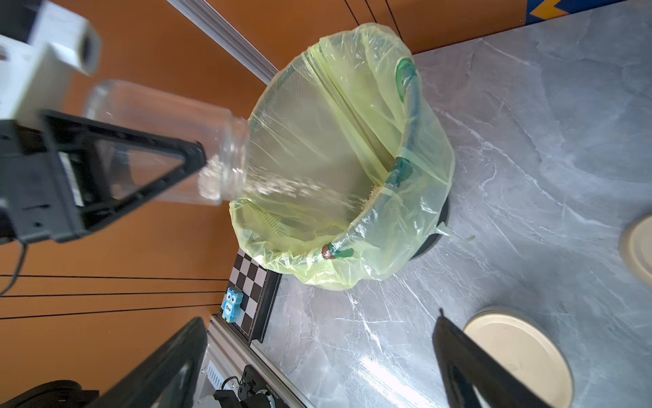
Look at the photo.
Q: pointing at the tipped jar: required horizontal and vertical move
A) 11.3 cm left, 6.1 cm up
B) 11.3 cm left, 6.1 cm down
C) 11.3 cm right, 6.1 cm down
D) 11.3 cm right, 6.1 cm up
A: A
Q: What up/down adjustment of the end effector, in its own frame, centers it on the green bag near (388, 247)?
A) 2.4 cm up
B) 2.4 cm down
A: B
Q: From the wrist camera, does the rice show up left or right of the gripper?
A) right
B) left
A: B
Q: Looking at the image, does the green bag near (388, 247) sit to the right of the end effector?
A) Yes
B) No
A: A
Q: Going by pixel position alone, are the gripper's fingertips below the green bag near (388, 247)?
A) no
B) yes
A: B
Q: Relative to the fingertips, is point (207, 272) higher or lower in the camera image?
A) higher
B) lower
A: A
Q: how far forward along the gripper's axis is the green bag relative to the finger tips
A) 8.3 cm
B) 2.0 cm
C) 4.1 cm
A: A
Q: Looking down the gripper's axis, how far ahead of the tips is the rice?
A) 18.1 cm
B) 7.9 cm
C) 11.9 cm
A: C
